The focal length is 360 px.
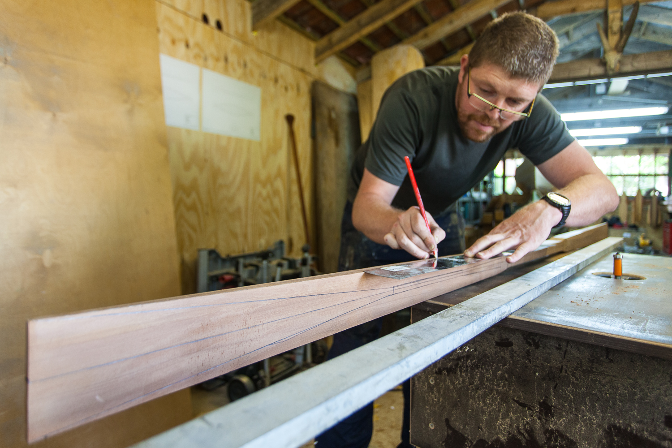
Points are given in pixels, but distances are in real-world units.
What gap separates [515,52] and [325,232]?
261cm

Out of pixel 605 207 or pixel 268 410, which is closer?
pixel 268 410

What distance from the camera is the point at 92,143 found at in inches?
64.8

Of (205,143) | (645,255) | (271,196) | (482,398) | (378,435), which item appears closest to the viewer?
(482,398)

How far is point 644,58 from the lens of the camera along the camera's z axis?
3.73 meters

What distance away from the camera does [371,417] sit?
1.43 m

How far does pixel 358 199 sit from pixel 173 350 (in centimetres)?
102

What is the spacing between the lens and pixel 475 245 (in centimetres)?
110

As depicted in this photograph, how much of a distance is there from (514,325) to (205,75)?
2.57 metres

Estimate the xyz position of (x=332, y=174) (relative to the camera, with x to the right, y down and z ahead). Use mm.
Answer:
(-39, -516, 3695)

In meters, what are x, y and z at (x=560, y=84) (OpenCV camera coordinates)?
(2.60, -1.62, 4.16)

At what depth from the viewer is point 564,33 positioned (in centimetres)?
493

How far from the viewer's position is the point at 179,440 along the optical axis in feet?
0.99

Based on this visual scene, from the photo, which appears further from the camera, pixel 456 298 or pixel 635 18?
pixel 635 18

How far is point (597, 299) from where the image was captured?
3.02 feet

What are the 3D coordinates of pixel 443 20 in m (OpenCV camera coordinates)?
(1.14, -2.16, 3.80)

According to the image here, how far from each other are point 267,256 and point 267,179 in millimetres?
713

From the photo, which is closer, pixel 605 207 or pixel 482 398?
pixel 482 398

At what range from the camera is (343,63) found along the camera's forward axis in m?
4.09

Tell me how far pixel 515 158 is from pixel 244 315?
11040 mm

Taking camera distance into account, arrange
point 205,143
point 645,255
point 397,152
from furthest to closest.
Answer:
1. point 205,143
2. point 645,255
3. point 397,152

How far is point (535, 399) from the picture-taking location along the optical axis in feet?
2.45

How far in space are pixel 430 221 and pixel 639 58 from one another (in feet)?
13.8
